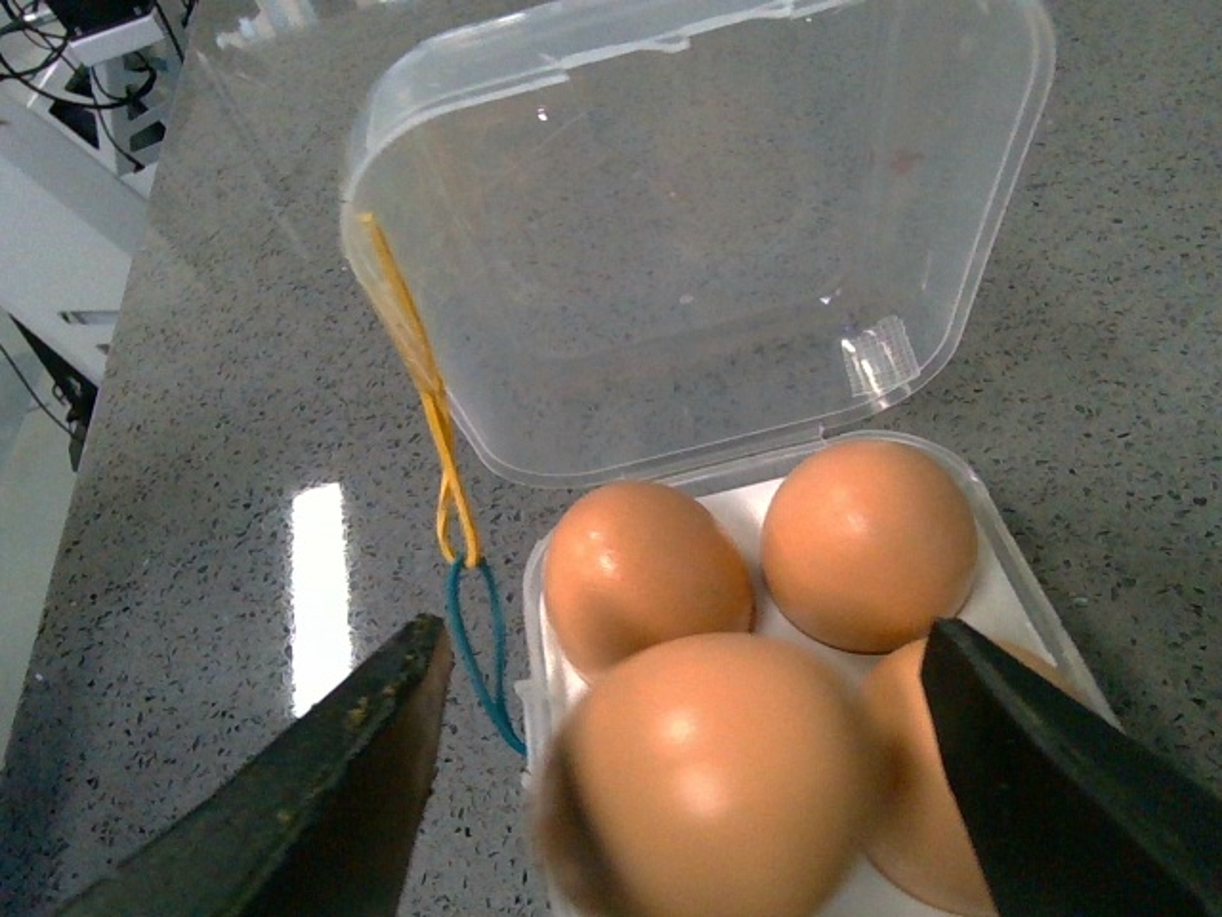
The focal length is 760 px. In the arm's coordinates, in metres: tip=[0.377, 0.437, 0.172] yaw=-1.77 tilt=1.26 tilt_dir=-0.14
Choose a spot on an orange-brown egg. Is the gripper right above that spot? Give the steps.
Orange-brown egg: pixel (718, 784)
Where the gripper would land: (676, 653)
Gap right in the image: about 0.004 m
Gap up in the image: about -0.019 m
Image right, in the arm's axes = (cos(yaw), sin(yaw)) = (cos(-1.77), sin(-1.77)) = (-0.198, -0.980)
Image up, in the arm's axes = (-sin(yaw), cos(yaw)) = (0.980, -0.198)
Move = gap right * image right + gap up * image up = 0.004 * (-0.198, -0.980) + (-0.019) * (0.980, -0.198) = (-0.019, 0.000) m
Target = tip + move = (0.377, 0.437) + (-0.019, 0.000) = (0.358, 0.437) m
Distance to move = sqrt((-0.019)^2 + 0.000^2) = 0.019 m
Lined up (within 0.02 m)? 0.019 < 0.02, so yes
